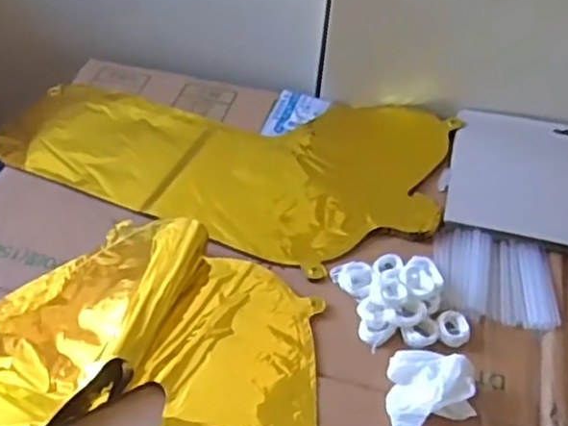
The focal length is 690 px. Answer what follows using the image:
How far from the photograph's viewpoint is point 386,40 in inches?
27.32

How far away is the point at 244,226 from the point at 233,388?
0.159 m

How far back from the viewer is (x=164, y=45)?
815 mm

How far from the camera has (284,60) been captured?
0.767 metres

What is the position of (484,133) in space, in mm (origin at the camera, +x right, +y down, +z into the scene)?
(186, -73, 682)

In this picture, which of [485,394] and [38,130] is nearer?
[485,394]

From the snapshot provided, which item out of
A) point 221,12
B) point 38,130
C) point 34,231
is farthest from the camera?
point 221,12

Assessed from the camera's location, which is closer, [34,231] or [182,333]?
[182,333]

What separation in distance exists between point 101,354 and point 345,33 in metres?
0.400

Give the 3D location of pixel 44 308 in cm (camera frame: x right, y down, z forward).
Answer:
(-17.5, 7.0, 48.5)

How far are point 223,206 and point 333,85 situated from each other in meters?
0.204

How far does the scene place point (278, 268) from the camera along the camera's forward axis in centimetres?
54.4

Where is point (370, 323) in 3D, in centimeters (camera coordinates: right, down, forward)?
(6.1, 8.1, 50.3)

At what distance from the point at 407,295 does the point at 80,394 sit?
24.3 cm

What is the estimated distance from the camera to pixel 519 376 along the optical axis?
49.0cm

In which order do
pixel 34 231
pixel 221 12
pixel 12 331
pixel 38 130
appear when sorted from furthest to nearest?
pixel 221 12 > pixel 38 130 > pixel 34 231 > pixel 12 331

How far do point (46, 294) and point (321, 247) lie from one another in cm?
21.7

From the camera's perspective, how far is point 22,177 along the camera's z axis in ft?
1.998

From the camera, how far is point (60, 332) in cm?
46.6

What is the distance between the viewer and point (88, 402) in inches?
17.29

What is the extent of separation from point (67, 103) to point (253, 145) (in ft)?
0.654

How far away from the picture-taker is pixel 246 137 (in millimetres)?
655
